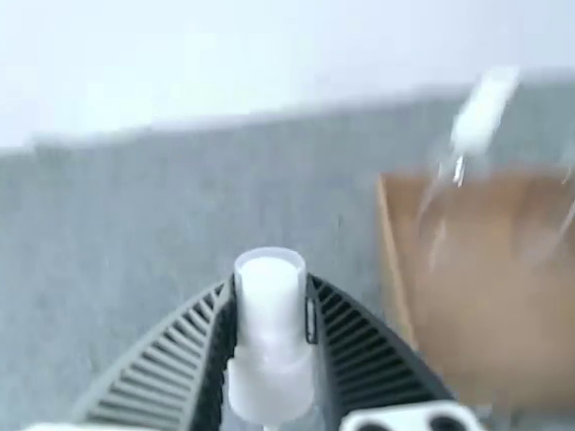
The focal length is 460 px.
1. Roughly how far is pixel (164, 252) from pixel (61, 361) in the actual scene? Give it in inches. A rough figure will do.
5 in
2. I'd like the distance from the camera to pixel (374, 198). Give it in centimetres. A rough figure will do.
44 cm
